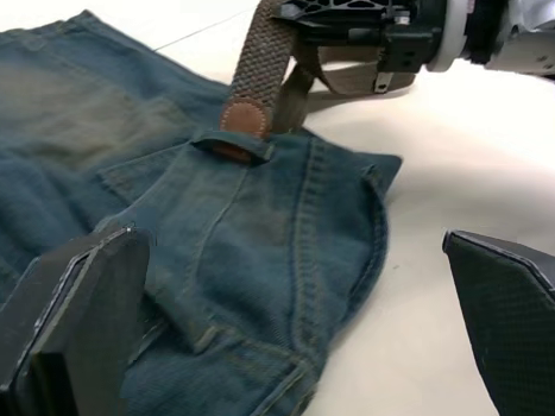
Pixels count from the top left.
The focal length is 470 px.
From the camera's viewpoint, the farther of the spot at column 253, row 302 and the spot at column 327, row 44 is the spot at column 327, row 44.
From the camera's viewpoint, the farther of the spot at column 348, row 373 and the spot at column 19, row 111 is the spot at column 19, row 111.
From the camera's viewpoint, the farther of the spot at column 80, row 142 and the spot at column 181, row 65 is the spot at column 181, row 65.
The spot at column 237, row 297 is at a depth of 20.6 cm.
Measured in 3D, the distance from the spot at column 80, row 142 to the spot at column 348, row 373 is 21.2 cm.
